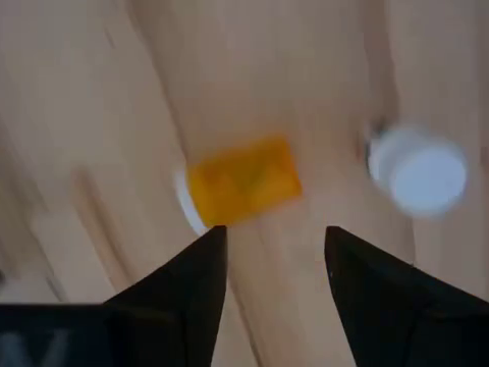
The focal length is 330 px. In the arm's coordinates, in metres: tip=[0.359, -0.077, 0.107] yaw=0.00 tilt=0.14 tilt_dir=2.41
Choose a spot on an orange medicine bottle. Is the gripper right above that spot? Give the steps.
Orange medicine bottle: pixel (245, 181)
Spot straight below the gripper: (284, 181)
Error right in the image: about -0.023 m
Error up in the image: about -0.001 m
Image right, in the arm's axes = (cos(yaw), sin(yaw)) = (cos(0.00), sin(0.00)) = (1.000, 0.000)
Image up, in the arm's axes = (-sin(yaw), cos(yaw)) = (0.000, 1.000)
Move = error right * image right + error up * image up = -0.023 * (1.000, 0.000) + (-0.001) * (0.000, 1.000) = (-0.023, -0.001) m
Target = tip + move = (0.359, -0.077) + (-0.023, -0.001) = (0.336, -0.078) m
Distance to move = sqrt((-0.023)^2 + (-0.001)^2) = 0.023 m
Lined up (within 0.02 m)? 0.023 >= 0.02, so no
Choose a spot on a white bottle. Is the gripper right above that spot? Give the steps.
White bottle: pixel (420, 173)
Spot straight below the gripper: (284, 181)
Error right in the image: about 0.063 m
Error up in the image: about 0.012 m
Image right, in the arm's axes = (cos(yaw), sin(yaw)) = (cos(0.00), sin(0.00)) = (1.000, 0.000)
Image up, in the arm's axes = (-sin(yaw), cos(yaw)) = (0.000, 1.000)
Move = error right * image right + error up * image up = 0.063 * (1.000, 0.000) + 0.012 * (0.000, 1.000) = (0.063, 0.012) m
Target = tip + move = (0.359, -0.077) + (0.063, 0.012) = (0.422, -0.065) m
Distance to move = sqrt(0.063^2 + 0.012^2) = 0.064 m
Lined up (within 0.02 m)? 0.064 >= 0.02, so no
